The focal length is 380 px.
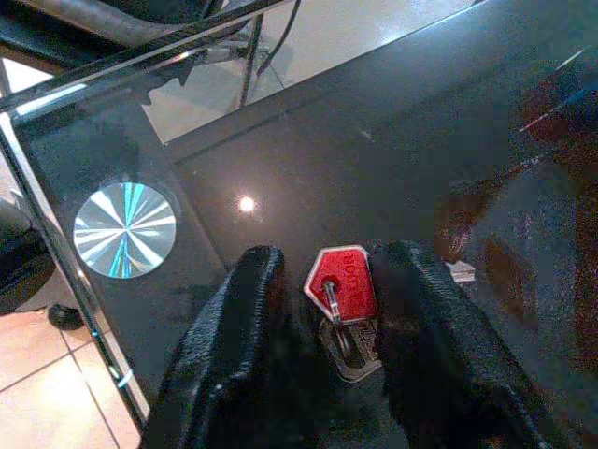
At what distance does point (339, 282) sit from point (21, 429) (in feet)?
2.548

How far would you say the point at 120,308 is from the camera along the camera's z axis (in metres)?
0.113

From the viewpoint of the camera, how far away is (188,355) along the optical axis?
0.064 m

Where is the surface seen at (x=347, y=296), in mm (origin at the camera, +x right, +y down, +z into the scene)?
(12, 19, 94)

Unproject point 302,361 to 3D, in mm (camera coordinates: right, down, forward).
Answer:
(1, 40, 106)

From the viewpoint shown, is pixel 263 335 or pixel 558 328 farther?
pixel 558 328

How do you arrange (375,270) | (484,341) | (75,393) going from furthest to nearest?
(75,393), (375,270), (484,341)

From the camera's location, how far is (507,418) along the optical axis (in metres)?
0.055

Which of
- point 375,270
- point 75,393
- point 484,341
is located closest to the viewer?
point 484,341

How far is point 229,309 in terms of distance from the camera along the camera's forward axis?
2.82 inches

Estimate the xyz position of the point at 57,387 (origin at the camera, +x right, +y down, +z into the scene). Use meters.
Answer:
(-0.412, 0.285, 0.643)

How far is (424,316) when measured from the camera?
6.9 cm

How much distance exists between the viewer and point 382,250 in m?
0.094

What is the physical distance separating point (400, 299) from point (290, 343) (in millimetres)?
40

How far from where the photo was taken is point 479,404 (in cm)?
5.8

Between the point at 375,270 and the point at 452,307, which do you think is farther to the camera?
the point at 375,270

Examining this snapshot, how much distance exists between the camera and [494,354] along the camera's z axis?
6.1 centimetres

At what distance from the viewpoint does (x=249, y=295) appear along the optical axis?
0.077 m

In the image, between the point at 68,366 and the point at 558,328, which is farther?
the point at 68,366

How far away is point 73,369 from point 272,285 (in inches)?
28.65

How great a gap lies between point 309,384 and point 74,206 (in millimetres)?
90

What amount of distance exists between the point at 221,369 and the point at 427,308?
38 mm

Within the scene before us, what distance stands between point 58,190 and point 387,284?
104 mm
